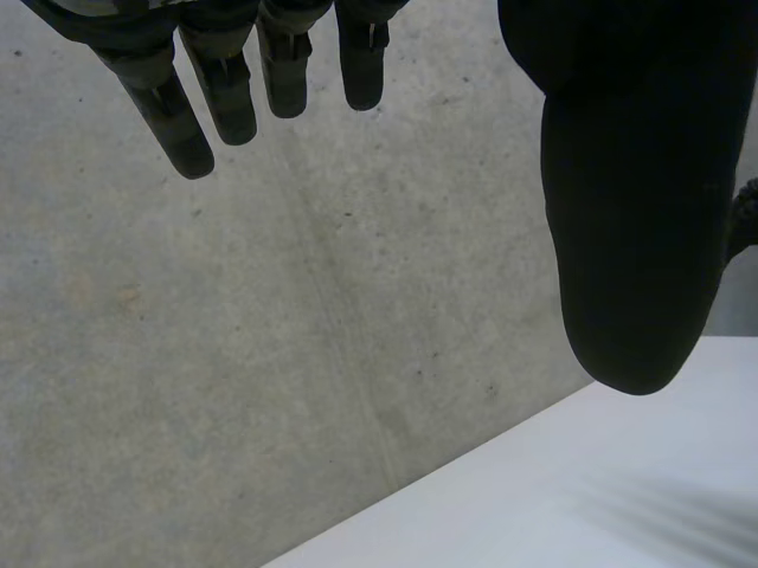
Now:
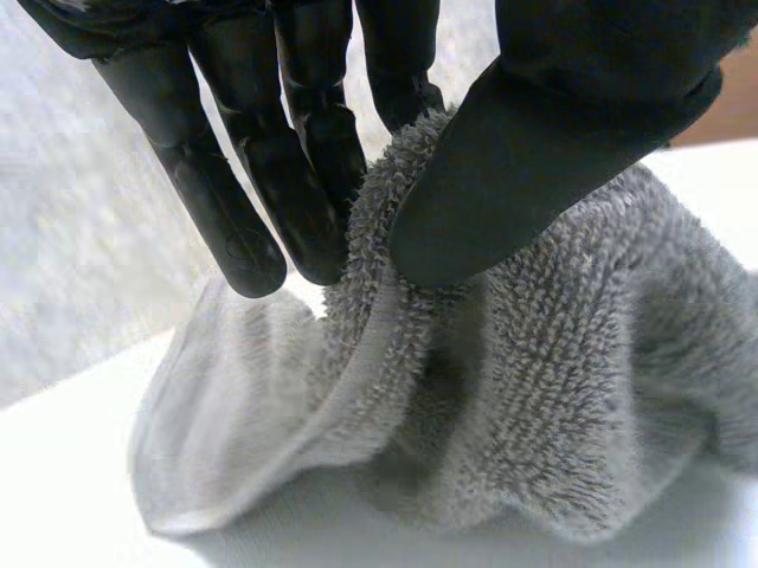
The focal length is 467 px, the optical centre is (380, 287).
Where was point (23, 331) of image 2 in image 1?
[226, 518]
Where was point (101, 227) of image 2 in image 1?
[296, 419]
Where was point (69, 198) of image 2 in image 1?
[274, 394]
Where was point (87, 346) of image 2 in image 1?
[274, 532]
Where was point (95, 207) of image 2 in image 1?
[293, 401]
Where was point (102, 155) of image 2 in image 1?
[302, 354]
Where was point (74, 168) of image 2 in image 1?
[280, 367]
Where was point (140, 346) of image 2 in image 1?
[319, 533]
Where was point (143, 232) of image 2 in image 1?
[330, 421]
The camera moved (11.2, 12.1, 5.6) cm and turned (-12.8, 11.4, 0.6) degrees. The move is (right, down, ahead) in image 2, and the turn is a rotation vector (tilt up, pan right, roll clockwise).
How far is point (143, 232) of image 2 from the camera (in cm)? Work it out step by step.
In image 1: (330, 421)
Lens distortion: small
Corrected for the turn = (330, 421) rotated by (12.8, -11.4, -0.6) degrees = (237, 317)
Shift in x = 237 - 143 = 94 px
Pixels from centre = 237 - 380 = -143 px
Depth = (focal length * move right - pixels from centre * move ahead) / shift = (467 * 11.2 - (-143) * 5.6) / 94 = (5230.4 - (-800.8)) / 94 = 6031.2 / 94 = 64.2 cm
